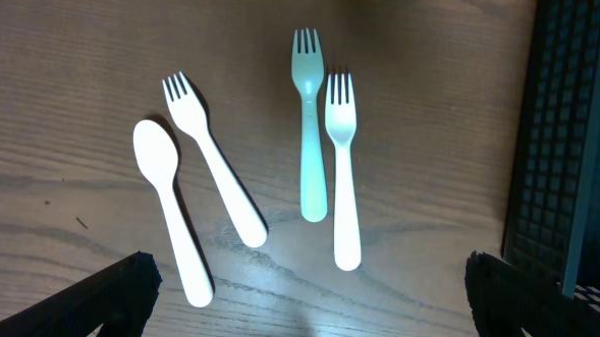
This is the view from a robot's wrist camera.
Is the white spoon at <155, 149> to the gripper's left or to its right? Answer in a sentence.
The white spoon at <155, 149> is positioned to the gripper's left.
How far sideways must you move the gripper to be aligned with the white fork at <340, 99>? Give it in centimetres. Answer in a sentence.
With respect to the gripper tips, the lateral displacement of the white fork at <340, 99> is 2.7 cm right.
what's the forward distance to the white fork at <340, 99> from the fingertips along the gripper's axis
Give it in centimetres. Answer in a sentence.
The approach-axis offset between the TCP and the white fork at <340, 99> is 19.6 cm.
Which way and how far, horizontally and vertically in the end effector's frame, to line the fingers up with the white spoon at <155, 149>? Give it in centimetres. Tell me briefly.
You'd move 12.6 cm left and 4.3 cm down.
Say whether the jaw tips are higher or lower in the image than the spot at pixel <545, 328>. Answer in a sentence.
In the image, the jaw tips appear higher than the spot at pixel <545, 328>.
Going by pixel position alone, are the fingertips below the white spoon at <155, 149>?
Yes.
